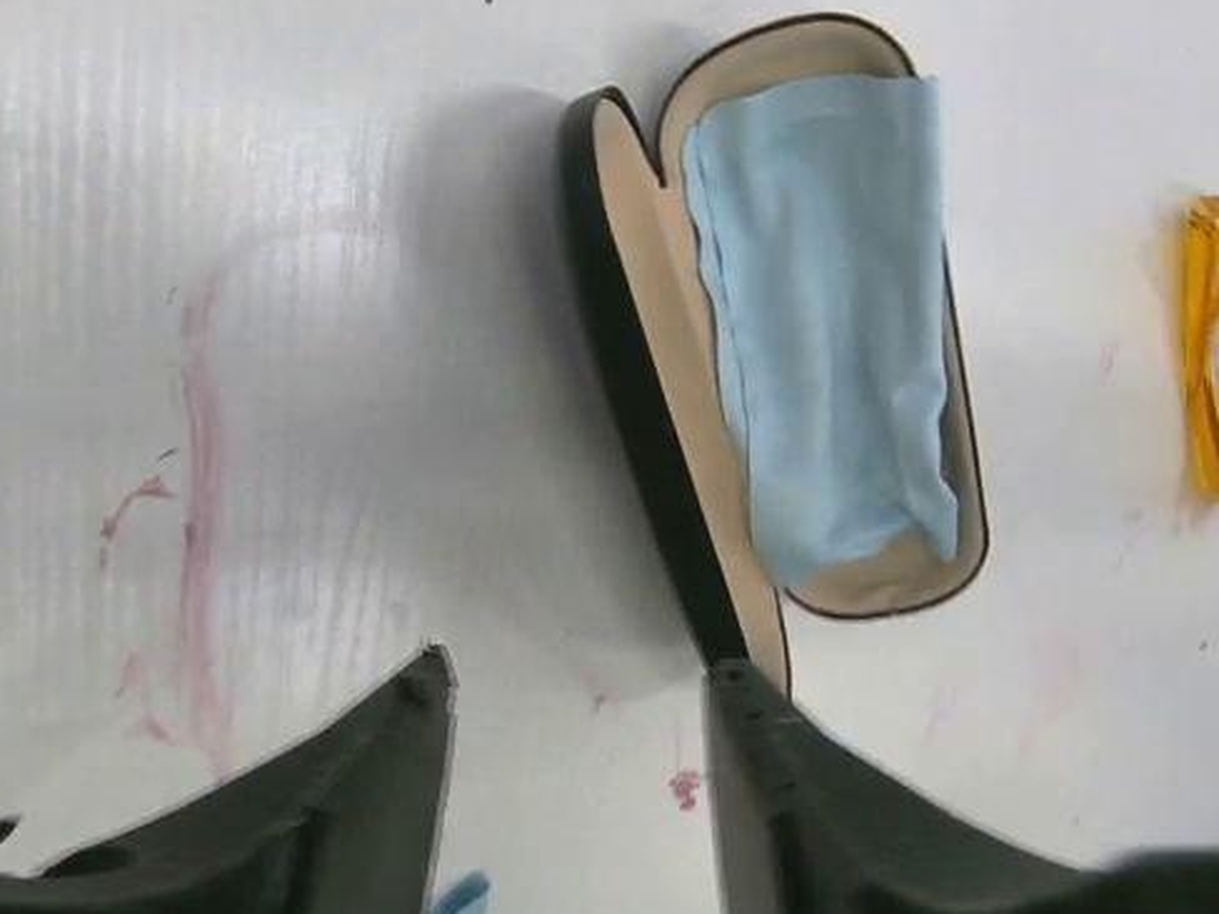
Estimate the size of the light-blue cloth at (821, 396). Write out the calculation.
Actual span ≈ 12.4 cm
Endpoints: (808, 82), (829, 566)
Span in pixels = sqrt((829 - 808)^2 + (566 - 82)^2) = 484 px
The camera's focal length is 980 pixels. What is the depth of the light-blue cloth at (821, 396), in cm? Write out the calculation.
Depth = focal length * actual span / span in pixels = 980 * 12.4 / 484 = 25.1 cm
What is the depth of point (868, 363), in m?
0.248
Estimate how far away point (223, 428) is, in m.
0.196
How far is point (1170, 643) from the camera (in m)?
0.455
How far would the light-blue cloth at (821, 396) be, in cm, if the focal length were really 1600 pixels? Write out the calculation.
Depth = focal length * actual span / span in pixels = 1600 * 12.4 / 484 = 41.0 cm
